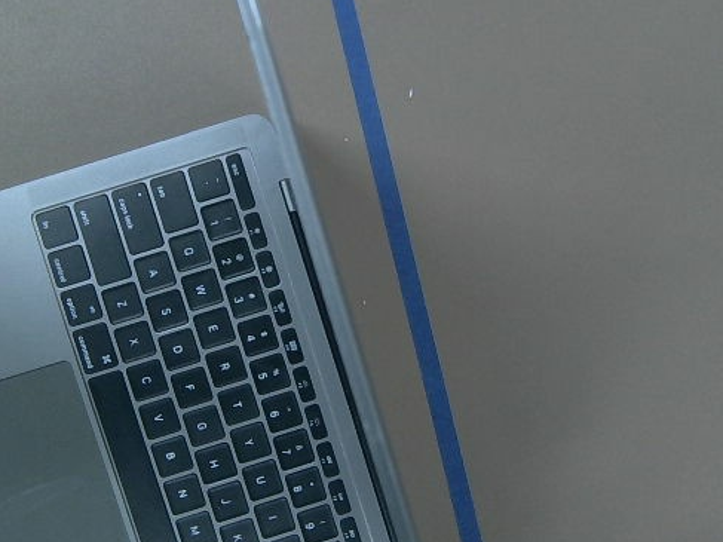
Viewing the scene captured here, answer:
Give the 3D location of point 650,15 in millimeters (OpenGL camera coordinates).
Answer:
(141, 124, -333)

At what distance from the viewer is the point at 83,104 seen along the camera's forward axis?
0.34 m

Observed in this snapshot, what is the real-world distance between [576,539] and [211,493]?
184mm

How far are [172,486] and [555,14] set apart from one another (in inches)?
11.56

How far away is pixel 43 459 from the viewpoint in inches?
13.14

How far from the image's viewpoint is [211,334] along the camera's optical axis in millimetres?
325

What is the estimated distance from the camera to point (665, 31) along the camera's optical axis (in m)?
0.33

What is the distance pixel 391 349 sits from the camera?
34.4cm

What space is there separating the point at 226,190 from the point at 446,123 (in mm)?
112

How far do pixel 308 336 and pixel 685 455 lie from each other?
0.20 meters

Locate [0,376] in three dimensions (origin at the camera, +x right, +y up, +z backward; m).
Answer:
(-0.173, -0.051, -0.330)

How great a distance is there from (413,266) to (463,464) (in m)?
0.10

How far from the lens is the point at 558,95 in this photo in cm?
33.6

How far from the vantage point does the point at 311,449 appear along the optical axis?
0.33m

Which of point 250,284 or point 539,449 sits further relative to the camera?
point 539,449

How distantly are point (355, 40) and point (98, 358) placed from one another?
19.7cm

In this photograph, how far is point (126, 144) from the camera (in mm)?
336

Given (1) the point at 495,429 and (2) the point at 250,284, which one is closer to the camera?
(2) the point at 250,284

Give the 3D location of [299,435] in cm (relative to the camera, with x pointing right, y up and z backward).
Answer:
(-3.0, -7.9, -33.2)

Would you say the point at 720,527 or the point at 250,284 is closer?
the point at 250,284

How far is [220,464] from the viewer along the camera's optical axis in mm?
330
